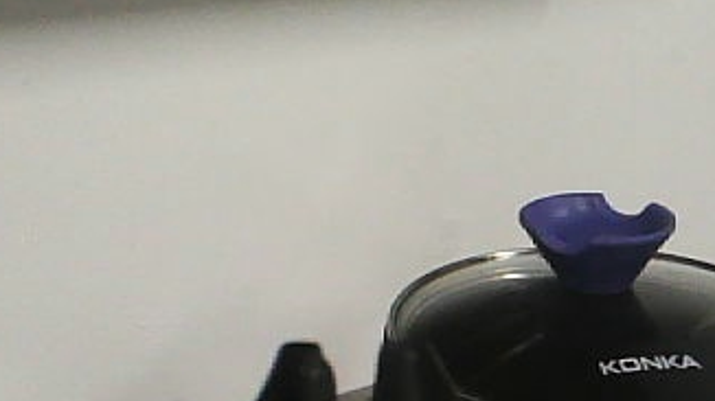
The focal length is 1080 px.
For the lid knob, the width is 4.7 cm.
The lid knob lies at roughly 41.4 cm from the camera.
